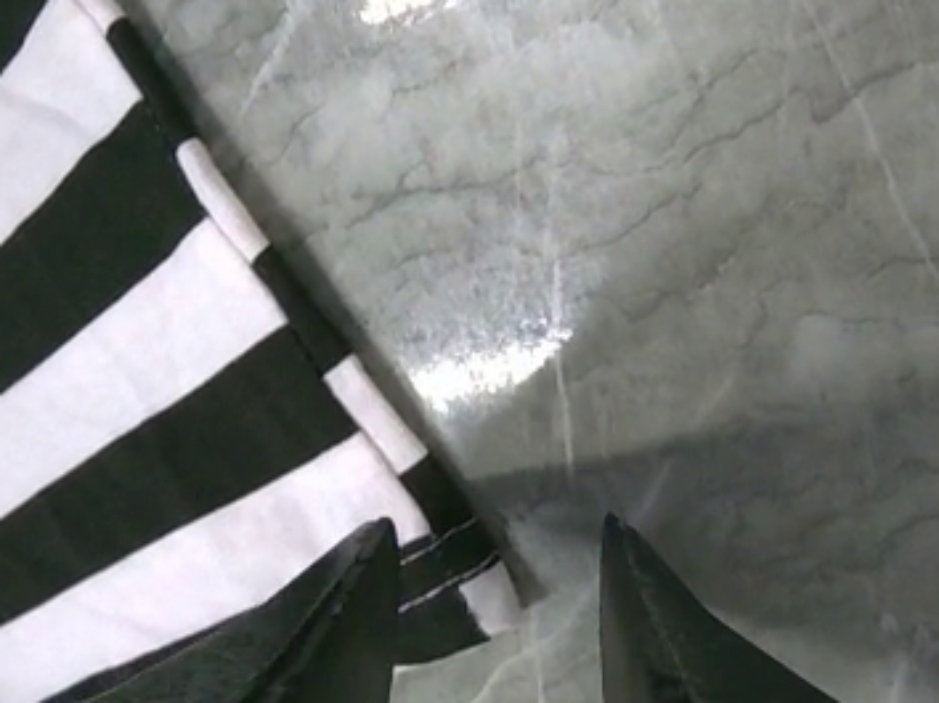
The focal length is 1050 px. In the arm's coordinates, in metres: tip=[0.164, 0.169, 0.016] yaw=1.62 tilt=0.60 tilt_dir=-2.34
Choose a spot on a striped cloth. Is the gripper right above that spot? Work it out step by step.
Striped cloth: at (14, 420)
Spot straight below the gripper: (523, 521)
Error right in the image: about -0.104 m
Error up in the image: about -0.002 m
Image right, in the arm's axes = (cos(yaw), sin(yaw)) = (cos(1.62), sin(1.62)) = (-0.049, 0.999)
Image up, in the arm's axes = (-sin(yaw), cos(yaw)) = (-0.999, -0.049)
Move = error right * image right + error up * image up = -0.104 * (-0.049, 0.999) + (-0.002) * (-0.999, -0.049) = (0.007, -0.104) m
Target = tip + move = (0.164, 0.169) + (0.007, -0.104) = (0.171, 0.065) m
Distance to move = sqrt(0.007^2 + (-0.104)^2) = 0.104 m
Lined up (within 0.02 m)? 0.104 >= 0.02, so no
